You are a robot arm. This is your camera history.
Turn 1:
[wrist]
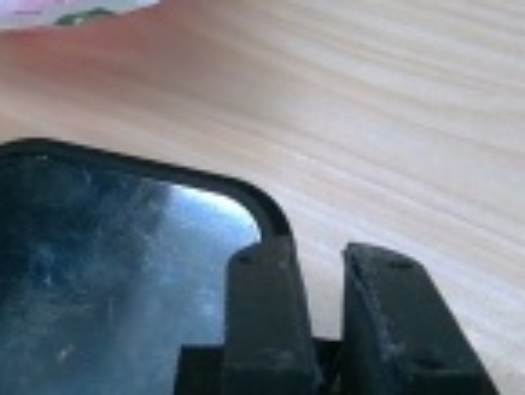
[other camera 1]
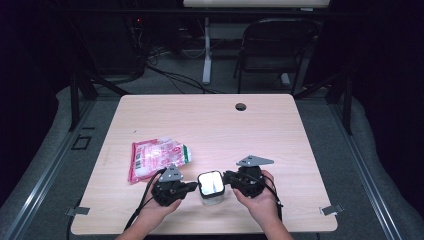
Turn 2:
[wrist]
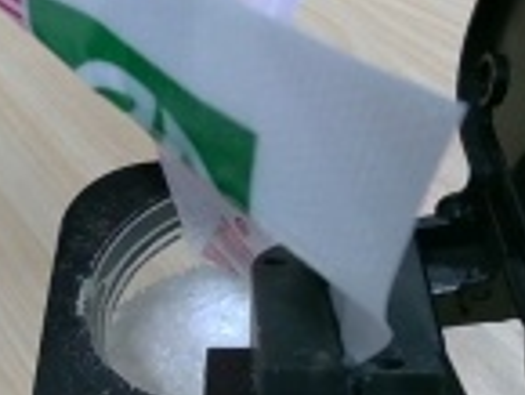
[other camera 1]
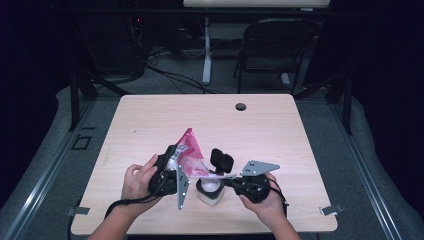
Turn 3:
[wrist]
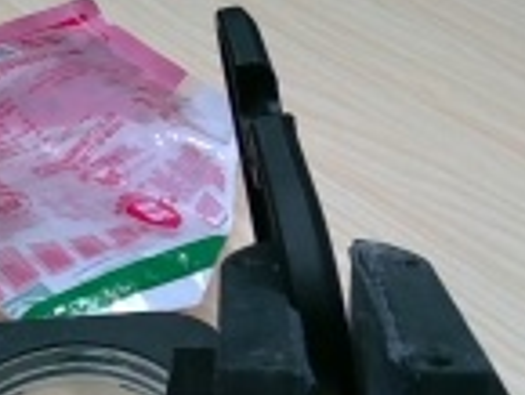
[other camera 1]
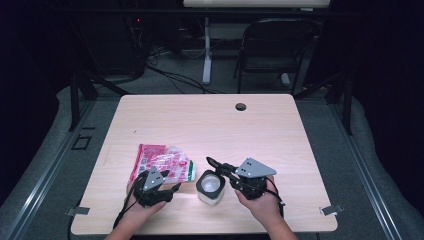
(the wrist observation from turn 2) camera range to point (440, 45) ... 0.331 m
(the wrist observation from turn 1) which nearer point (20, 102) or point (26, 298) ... point (26, 298)
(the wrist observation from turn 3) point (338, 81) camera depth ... 0.437 m
